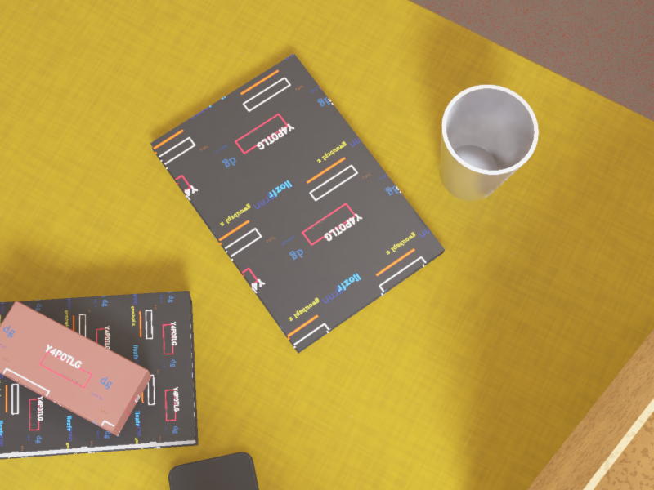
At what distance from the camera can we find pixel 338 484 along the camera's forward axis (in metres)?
0.883

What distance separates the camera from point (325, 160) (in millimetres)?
950

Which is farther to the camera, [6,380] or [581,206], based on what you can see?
[581,206]

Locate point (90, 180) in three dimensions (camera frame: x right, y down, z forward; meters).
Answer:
(-0.203, -0.056, 0.948)

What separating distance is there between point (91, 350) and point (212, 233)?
0.513ft

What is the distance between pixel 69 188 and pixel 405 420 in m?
0.345

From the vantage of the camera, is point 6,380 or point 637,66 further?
point 637,66

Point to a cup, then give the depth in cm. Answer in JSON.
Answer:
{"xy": [485, 140], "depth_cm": 95.6}

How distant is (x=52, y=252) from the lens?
92.8 centimetres

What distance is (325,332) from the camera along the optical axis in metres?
0.917

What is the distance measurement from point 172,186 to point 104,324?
5.60 inches

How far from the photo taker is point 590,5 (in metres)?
1.945

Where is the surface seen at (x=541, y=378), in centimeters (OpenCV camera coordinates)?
(17.8, 11.1, 91.5)

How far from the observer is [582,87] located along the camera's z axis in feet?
3.261

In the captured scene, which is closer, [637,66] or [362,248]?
[362,248]

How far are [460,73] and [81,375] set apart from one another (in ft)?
1.399

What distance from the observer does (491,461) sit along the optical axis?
89.3cm

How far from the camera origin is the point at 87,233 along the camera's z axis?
93.4 centimetres
